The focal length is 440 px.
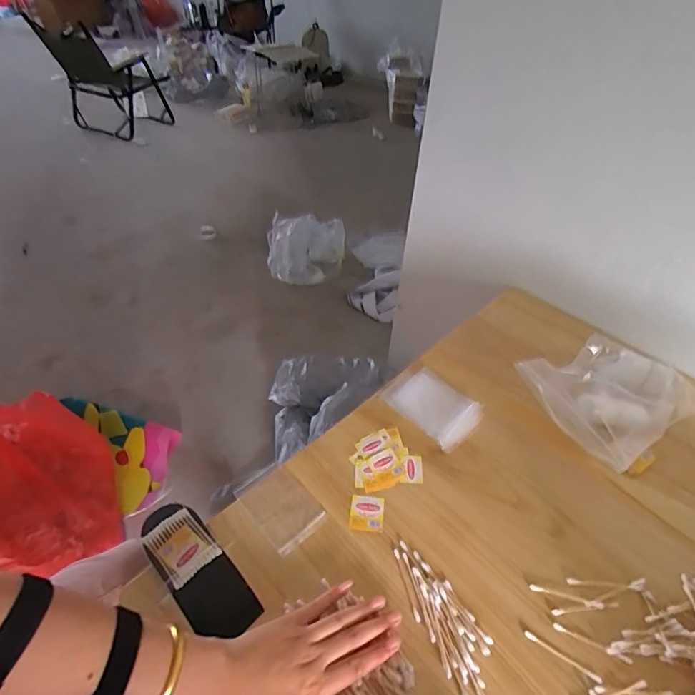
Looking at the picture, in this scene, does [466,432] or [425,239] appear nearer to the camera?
[466,432]

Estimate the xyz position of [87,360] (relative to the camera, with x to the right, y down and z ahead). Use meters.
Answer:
(-0.842, 0.041, 1.436)

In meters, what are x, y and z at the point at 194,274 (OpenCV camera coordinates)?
(-0.572, -0.272, 1.659)

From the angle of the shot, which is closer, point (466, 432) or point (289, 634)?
point (289, 634)

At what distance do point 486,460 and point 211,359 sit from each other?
42.02 inches

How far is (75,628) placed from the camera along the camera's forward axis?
0.307 metres

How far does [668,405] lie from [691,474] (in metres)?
0.088

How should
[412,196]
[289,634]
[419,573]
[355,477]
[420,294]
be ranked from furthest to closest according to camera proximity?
[420,294], [412,196], [355,477], [419,573], [289,634]

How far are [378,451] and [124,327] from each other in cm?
124.3

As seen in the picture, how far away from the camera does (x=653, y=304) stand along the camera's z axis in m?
0.675

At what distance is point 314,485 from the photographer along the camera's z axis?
0.554 m

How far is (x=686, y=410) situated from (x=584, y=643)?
382 millimetres

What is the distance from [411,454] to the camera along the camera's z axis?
0.589m

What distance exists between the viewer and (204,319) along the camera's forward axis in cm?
154.4

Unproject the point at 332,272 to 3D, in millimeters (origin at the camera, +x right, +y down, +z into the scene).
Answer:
(-57, -296, 1736)

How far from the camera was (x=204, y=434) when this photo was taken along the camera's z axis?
1.207 metres

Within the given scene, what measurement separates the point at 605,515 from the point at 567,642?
0.158m

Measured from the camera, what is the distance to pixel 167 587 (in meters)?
0.465

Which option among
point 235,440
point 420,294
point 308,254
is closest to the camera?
point 420,294

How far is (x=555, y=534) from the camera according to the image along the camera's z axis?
1.683ft

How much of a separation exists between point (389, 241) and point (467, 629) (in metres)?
1.577

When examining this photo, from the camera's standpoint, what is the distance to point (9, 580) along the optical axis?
297 millimetres
